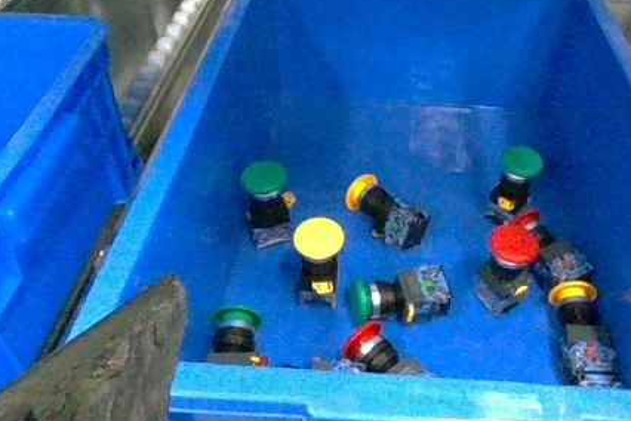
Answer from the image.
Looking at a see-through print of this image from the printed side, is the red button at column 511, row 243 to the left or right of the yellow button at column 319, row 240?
right

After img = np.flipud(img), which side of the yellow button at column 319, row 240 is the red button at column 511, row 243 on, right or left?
right

